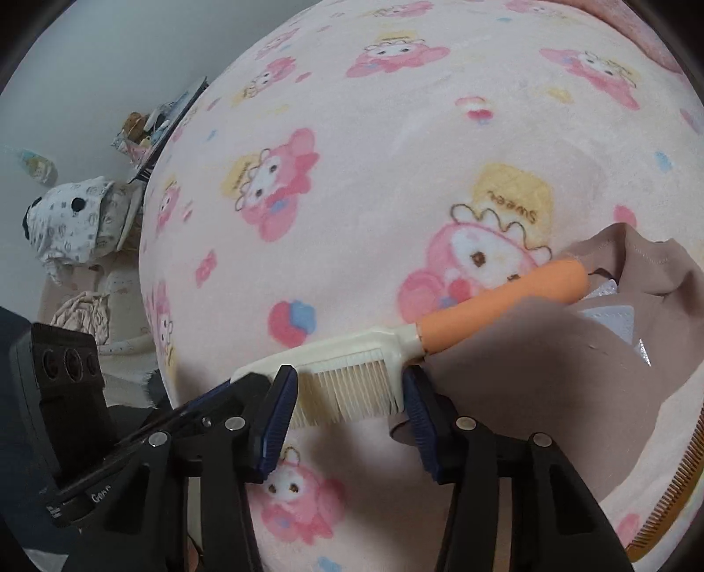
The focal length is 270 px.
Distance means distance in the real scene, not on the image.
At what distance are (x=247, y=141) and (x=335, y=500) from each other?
282 millimetres

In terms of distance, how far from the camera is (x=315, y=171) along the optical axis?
0.16 meters

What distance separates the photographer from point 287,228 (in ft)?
0.53

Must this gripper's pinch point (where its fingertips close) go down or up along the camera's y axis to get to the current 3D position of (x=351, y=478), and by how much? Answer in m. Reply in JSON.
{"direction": "down", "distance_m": 0.056}

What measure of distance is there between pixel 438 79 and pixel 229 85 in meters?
0.35

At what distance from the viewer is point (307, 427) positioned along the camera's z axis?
13.5 centimetres

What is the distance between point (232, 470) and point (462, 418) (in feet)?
0.23

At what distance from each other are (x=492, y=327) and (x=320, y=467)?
0.373 feet

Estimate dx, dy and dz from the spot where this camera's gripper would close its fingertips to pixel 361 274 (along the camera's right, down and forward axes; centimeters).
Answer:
(0.5, -5.0, 0.5)

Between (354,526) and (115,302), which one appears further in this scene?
(115,302)

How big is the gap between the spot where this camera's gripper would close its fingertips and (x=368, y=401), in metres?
0.02

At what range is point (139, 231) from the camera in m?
0.87

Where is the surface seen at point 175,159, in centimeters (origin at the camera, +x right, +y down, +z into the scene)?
(-26.7, -22.0, 31.5)

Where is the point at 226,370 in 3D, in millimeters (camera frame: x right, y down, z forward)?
(-83, 47, 169)

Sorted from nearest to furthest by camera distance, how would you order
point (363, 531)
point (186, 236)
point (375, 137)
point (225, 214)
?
point (363, 531), point (375, 137), point (225, 214), point (186, 236)

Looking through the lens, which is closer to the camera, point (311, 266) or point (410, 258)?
point (410, 258)

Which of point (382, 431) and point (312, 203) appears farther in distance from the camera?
point (312, 203)

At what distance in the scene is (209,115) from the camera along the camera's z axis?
11.30 inches

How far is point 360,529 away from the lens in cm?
11.1

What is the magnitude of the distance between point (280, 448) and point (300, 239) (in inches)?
4.44

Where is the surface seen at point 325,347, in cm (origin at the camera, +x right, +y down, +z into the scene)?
(-1.1, 2.1, 12.4)

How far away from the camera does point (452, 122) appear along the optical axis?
123 mm

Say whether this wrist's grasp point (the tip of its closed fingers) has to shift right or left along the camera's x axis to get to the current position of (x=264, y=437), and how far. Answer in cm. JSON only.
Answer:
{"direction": "left", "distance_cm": 2.6}

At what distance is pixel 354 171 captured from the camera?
145 mm

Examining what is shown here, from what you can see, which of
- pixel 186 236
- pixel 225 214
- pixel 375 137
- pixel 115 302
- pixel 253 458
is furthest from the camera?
pixel 115 302

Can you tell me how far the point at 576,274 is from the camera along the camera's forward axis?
0.08 meters

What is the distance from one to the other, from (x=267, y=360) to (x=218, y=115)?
1.092 feet
